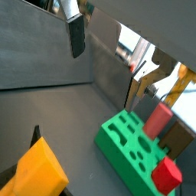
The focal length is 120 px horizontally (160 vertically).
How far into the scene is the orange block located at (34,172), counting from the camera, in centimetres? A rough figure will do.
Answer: 13
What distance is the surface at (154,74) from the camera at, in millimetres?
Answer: 91
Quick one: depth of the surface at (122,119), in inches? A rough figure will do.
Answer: 18
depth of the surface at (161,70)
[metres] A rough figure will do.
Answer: 0.08
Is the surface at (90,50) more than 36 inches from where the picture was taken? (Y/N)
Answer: N.
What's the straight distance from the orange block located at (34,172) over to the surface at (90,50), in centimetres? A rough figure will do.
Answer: 58
